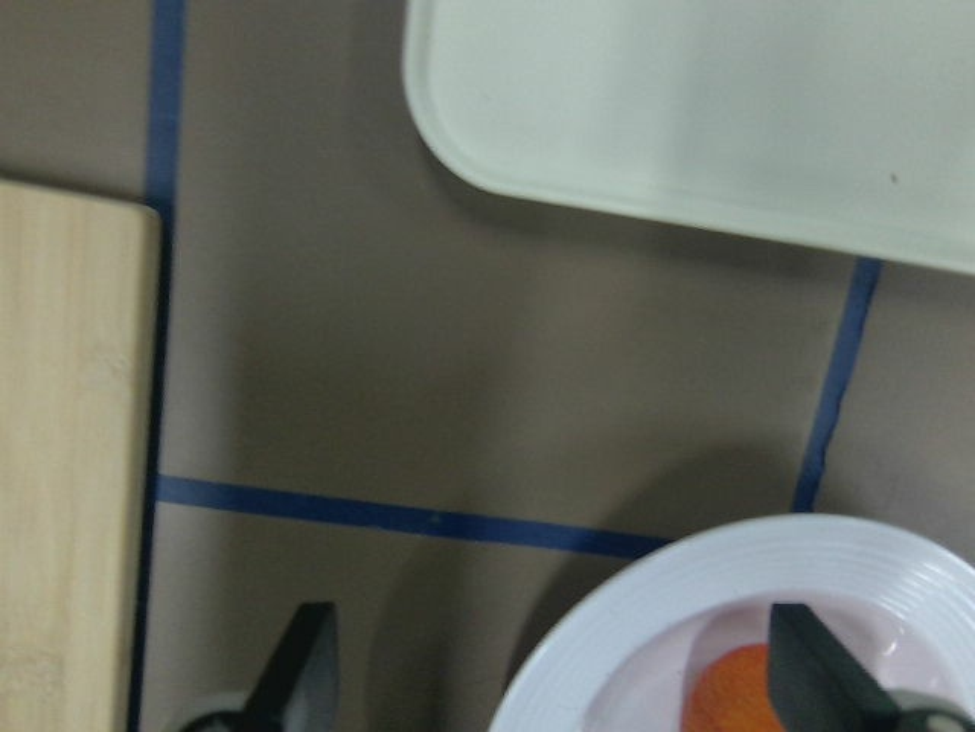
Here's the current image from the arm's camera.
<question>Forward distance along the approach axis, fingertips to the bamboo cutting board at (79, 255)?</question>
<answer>7.7 cm along the approach axis.</answer>
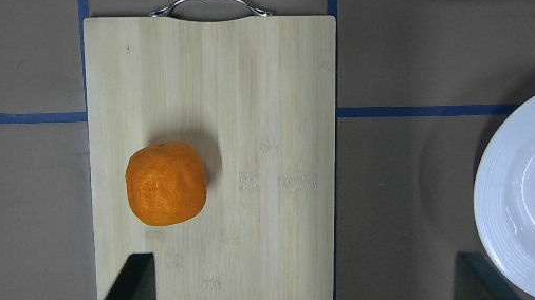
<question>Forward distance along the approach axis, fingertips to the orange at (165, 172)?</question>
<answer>25.4 cm along the approach axis.</answer>
